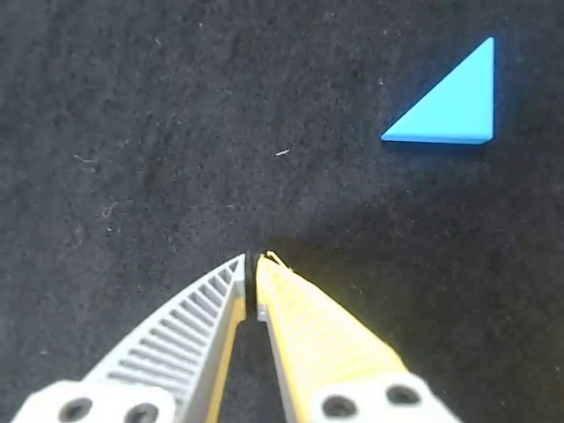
Quick one: depth of point <255, 165>? No need to be exact. Somewhere near 13 cm.
Depth to the light blue triangle at <449, 101>, please. No need to be exact. 13 cm or so.
How far off is point <389, 111> from whoever took this picture? No need to be exact. Point <389, 111> sits about 13 cm away.
I'm checking: point <35, 55> further than 30 cm from the camera? (Y/N) N
What depth does the camera see point <220, 38> at? No need to be exact. Approximately 13 cm.
Is point <348, 256> at less than 20 cm from the camera? (Y/N) Y
